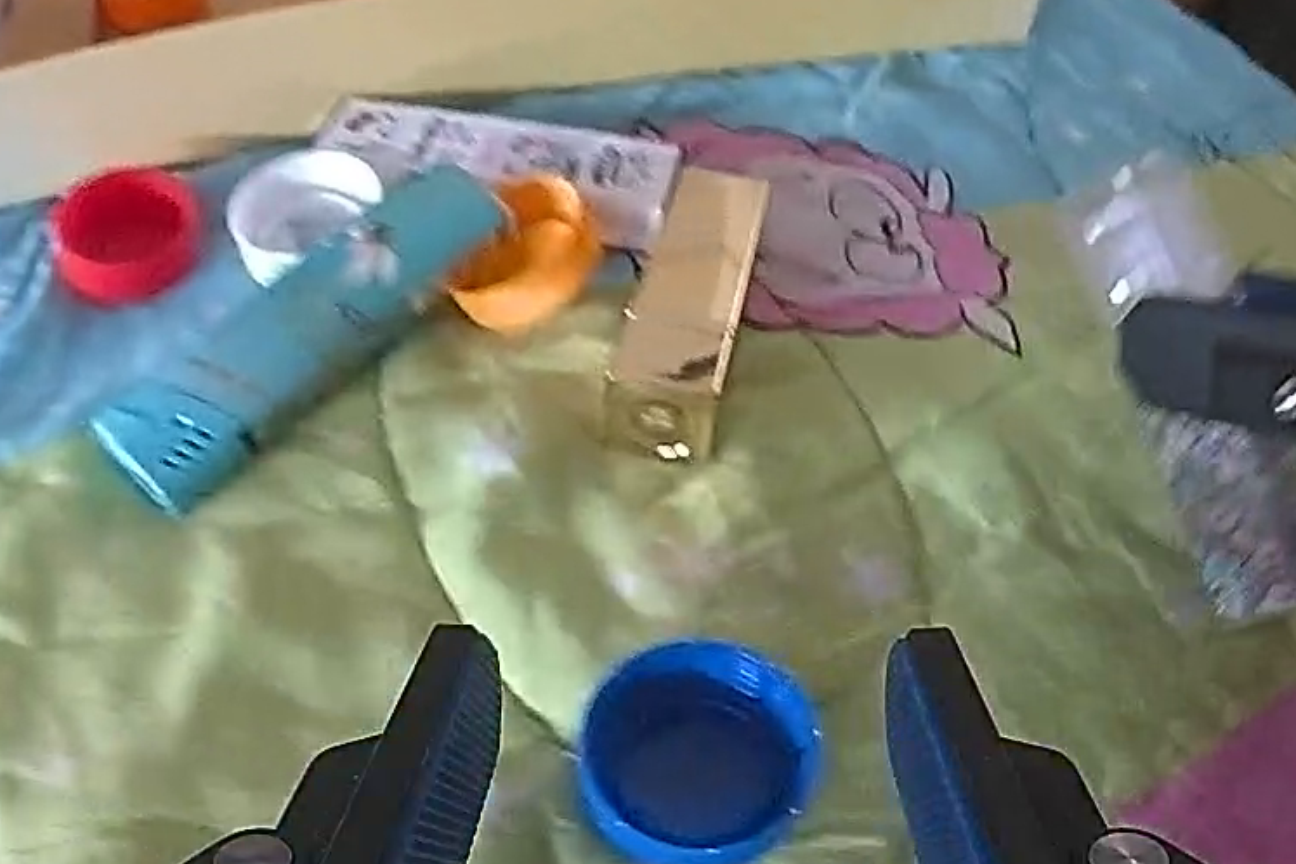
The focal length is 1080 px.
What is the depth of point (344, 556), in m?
0.16
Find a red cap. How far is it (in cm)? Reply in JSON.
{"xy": [127, 231], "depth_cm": 19.5}
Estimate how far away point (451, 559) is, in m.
0.16
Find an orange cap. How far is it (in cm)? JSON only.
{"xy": [550, 247], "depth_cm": 19.0}
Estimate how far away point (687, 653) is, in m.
0.14
